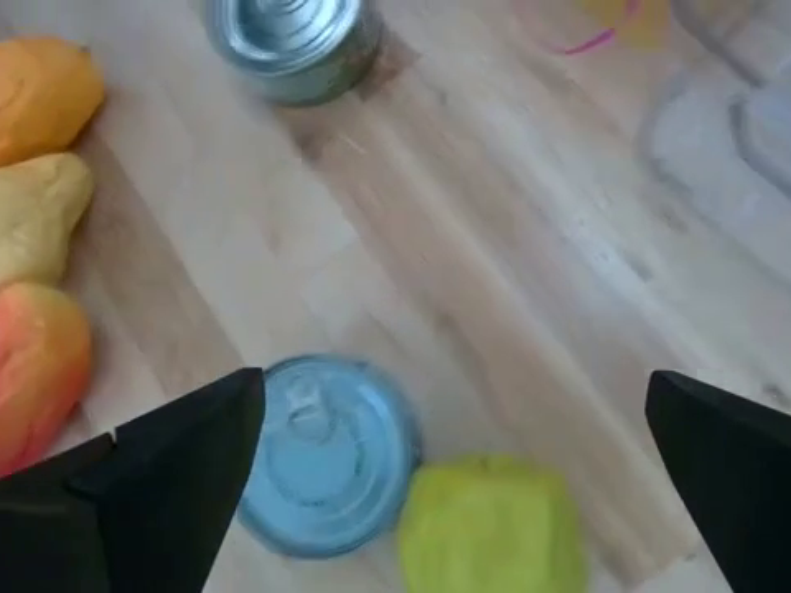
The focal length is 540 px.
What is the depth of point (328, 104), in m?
0.29
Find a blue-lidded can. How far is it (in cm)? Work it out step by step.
Pixel: (338, 450)
Endpoints: (315, 557), (353, 360)
Size in pixels = sqrt((353 - 315)^2 + (557 - 360)^2) = 201 px
Actual size ≈ 8.4 cm
Depth = focal length * actual size / size in pixels = 540 * 8.4 / 201 = 22.6 cm
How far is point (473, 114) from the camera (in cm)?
27.4
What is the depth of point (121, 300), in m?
0.30
